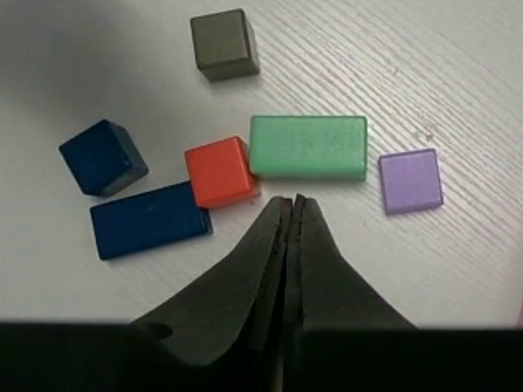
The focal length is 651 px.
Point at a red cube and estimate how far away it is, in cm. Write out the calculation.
Pixel: (222, 171)
Endpoints: (211, 142), (230, 204)
Apparent size = sqrt((230 - 211)^2 + (204 - 142)^2) = 65 px
True size ≈ 3.3 cm
Depth = focal length * true size / apparent size = 651 * 3.3 / 65 = 33.1 cm
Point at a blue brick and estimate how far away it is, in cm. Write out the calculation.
Pixel: (150, 220)
Endpoints: (95, 235), (197, 207)
Apparent size = sqrt((197 - 95)^2 + (235 - 207)^2) = 106 px
True size ≈ 5.7 cm
Depth = focal length * true size / apparent size = 651 * 5.7 / 106 = 35.0 cm
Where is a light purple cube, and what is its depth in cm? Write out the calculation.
Pixel: (411, 181)
Endpoints: (381, 186), (440, 177)
Apparent size = sqrt((440 - 381)^2 + (186 - 177)^2) = 60 px
True size ≈ 3.1 cm
Depth = focal length * true size / apparent size = 651 * 3.1 / 60 = 33.6 cm
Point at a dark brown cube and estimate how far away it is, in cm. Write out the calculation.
Pixel: (222, 43)
Endpoints: (218, 13), (230, 78)
Apparent size = sqrt((230 - 218)^2 + (78 - 13)^2) = 66 px
True size ≈ 3.5 cm
Depth = focal length * true size / apparent size = 651 * 3.5 / 66 = 34.5 cm
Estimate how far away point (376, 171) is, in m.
0.352
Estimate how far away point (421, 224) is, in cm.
34.6
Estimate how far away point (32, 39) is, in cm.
37.7
